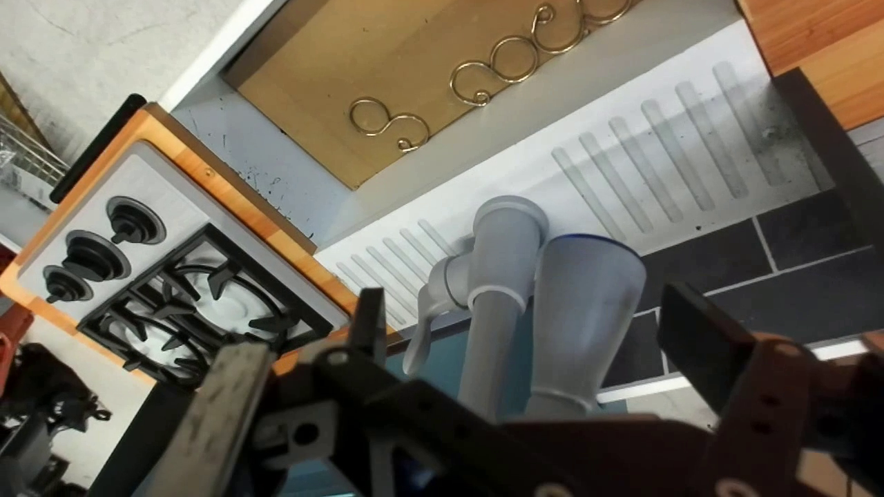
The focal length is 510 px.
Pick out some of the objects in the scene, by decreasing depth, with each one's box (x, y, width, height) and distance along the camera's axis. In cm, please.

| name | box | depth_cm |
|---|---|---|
| black stove knob | [44, 266, 49, 37] | 49.4 |
| toy gas stove | [18, 142, 329, 245] | 45.8 |
| black stove knob | [61, 234, 67, 48] | 45.4 |
| black handle | [49, 93, 98, 111] | 43.8 |
| black stove knob | [110, 204, 48, 40] | 40.9 |
| gold metal hook | [449, 35, 90, 72] | 40.6 |

